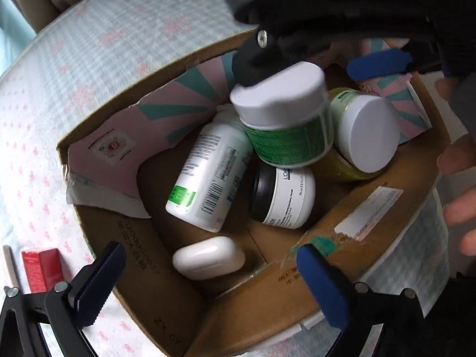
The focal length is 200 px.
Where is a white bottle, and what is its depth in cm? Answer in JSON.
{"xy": [205, 189], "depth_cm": 15.0}
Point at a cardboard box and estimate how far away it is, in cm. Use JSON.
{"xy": [192, 330], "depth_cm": 12.6}
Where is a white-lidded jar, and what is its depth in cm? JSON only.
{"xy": [284, 113], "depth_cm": 10.8}
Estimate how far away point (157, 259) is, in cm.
15.7
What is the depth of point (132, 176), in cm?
18.6
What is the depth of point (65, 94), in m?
0.225
